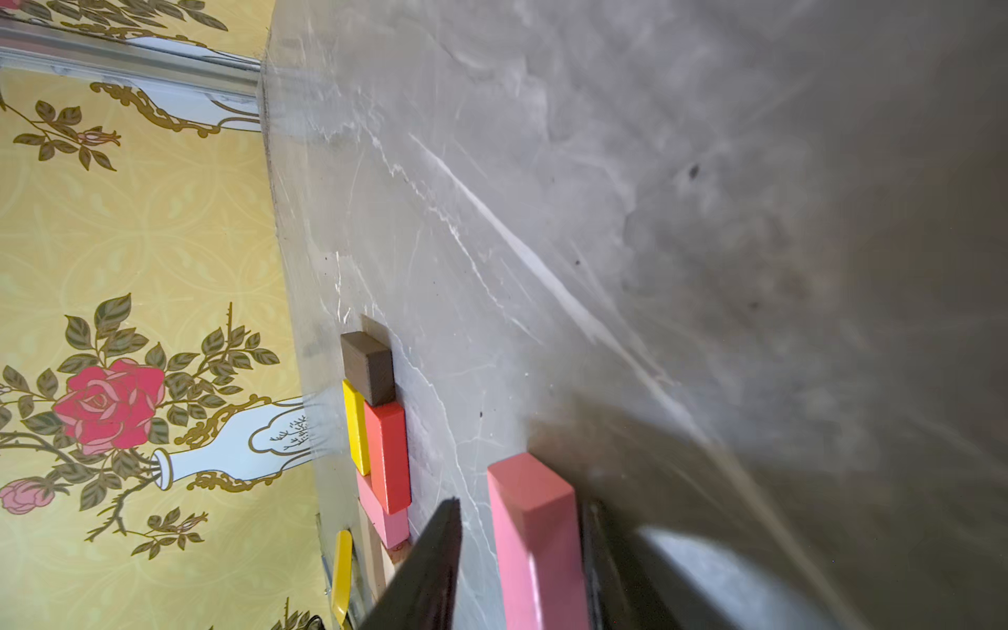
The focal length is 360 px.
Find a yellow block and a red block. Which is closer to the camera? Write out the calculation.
Yellow block: pixel (352, 397), depth ≈ 21.0 cm
Red block: pixel (383, 418), depth ≈ 18.5 cm
Compare the depths: 18.5 < 21.0
Answer: red block
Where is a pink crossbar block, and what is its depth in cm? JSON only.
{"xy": [533, 506], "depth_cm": 8.6}
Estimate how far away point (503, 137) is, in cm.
10.1
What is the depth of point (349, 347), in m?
0.204
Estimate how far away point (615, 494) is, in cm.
8.7
